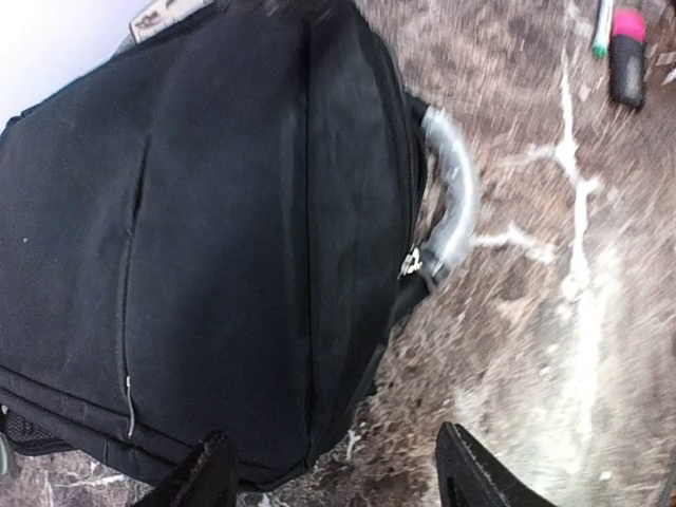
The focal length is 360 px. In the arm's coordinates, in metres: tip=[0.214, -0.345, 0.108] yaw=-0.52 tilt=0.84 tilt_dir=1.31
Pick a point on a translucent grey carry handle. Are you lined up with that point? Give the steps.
Translucent grey carry handle: pixel (452, 195)
Going straight down, the gripper lands at: (384, 421)
Gap right in the image: about 0.048 m
Gap up in the image: about 0.120 m
Image right, in the arm's axes = (cos(yaw), sin(yaw)) = (cos(-0.52), sin(-0.52)) = (0.868, -0.497)
Image up, in the arm's axes = (-sin(yaw), cos(yaw)) = (0.497, 0.868)
Move = gap right * image right + gap up * image up = 0.048 * (0.868, -0.497) + 0.120 * (0.497, 0.868) = (0.101, 0.080) m
Goal = tip + move = (0.214, -0.345) + (0.101, 0.080) = (0.315, -0.265) m
Length of the move = sqrt(0.101^2 + 0.080^2) = 0.129 m
Lined up (within 0.02 m)? 0.129 >= 0.02, so no
